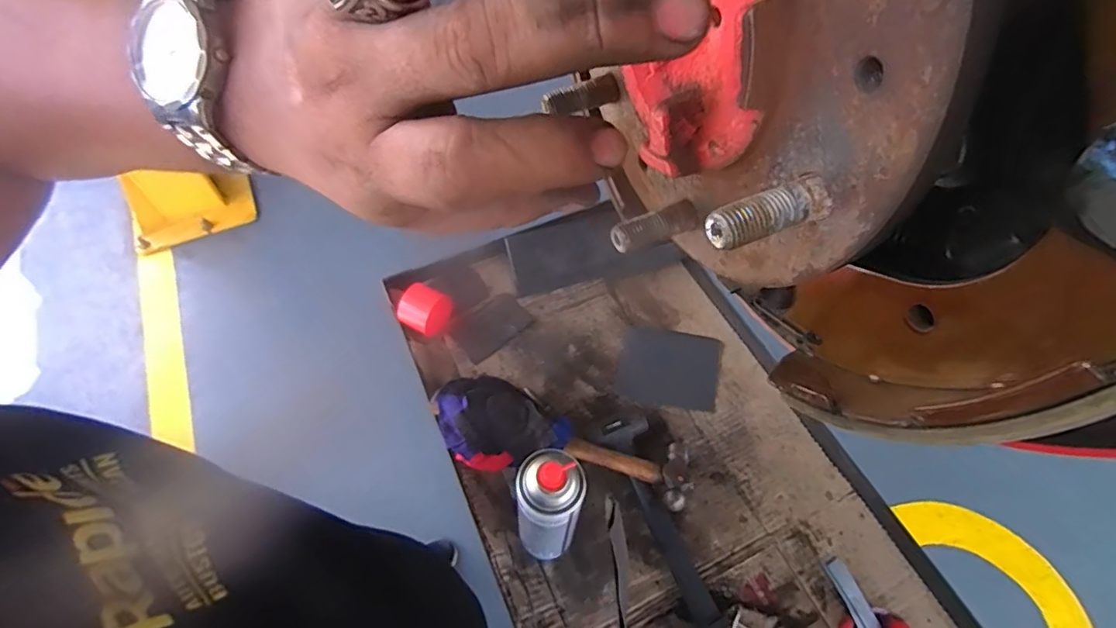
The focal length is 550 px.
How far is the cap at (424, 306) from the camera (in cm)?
79.7
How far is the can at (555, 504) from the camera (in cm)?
57.7
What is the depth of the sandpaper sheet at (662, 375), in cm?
79.9
